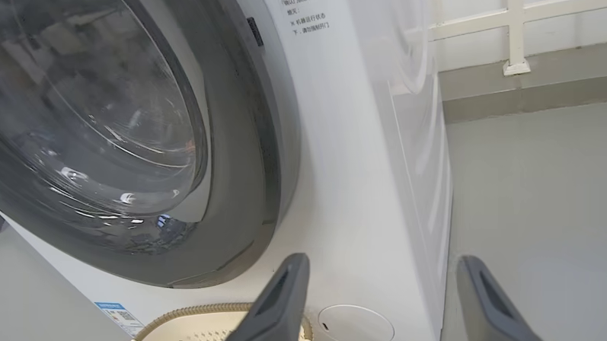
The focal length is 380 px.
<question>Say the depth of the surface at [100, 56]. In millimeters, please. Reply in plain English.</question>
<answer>From where the picture was taken, the surface at [100, 56] is about 366mm away.</answer>
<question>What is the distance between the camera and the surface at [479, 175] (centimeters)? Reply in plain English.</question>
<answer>Looking through the camera, the surface at [479, 175] is about 73.1cm away.</answer>
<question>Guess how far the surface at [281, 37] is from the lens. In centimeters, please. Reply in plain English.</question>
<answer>The depth of the surface at [281, 37] is 28.8cm.</answer>
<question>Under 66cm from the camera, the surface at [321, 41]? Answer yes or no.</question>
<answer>Yes</answer>
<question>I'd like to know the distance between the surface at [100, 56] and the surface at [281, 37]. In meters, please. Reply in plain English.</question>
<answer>A string stretched from the surface at [100, 56] to the surface at [281, 37] would measure 0.177m.</answer>
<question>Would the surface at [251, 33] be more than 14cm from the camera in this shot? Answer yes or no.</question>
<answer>Yes</answer>
